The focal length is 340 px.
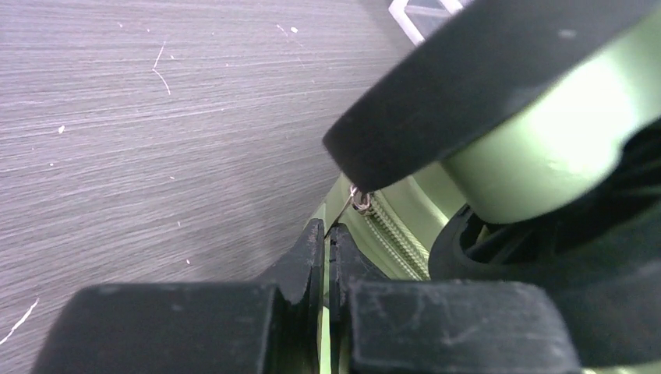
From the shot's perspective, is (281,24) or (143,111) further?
(281,24)

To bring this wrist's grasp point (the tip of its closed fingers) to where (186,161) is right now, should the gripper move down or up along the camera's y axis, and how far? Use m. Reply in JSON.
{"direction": "up", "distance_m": 0.038}

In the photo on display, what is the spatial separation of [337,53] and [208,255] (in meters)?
0.286

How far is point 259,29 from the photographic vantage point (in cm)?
36.0

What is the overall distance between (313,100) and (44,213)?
234mm

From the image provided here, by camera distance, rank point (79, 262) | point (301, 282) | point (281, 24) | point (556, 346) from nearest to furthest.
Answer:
point (556, 346) < point (301, 282) < point (79, 262) < point (281, 24)

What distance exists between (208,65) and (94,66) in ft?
0.287

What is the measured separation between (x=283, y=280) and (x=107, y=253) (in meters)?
0.168

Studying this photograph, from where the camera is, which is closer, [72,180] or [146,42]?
[72,180]

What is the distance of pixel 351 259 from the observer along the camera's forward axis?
98 millimetres

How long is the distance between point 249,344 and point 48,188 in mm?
237

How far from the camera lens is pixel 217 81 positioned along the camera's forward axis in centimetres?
29.9

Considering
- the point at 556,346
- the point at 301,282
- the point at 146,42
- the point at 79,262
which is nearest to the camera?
the point at 556,346

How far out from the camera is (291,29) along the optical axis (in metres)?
0.385

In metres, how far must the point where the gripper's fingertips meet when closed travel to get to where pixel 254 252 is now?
0.103

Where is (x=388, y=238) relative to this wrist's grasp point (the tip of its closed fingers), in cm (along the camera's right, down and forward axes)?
(3.0, 0.6, 1.2)

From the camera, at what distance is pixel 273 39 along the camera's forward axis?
0.363 meters

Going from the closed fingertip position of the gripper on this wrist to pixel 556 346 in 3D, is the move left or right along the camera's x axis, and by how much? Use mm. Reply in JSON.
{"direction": "right", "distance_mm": 23}

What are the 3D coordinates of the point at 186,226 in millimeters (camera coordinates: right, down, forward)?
(-96, 25, 225)

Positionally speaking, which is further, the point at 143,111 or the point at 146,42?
the point at 146,42

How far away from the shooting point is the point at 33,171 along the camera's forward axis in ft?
0.666

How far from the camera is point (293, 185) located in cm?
27.7

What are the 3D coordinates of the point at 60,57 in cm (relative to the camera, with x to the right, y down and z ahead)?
(-20.1, -9.8, 24.8)

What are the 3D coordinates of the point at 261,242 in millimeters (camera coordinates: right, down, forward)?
(-49, 38, 241)

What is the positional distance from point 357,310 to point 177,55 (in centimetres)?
32.2

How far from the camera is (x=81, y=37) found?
0.264 m

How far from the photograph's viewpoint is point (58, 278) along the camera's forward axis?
18.2cm
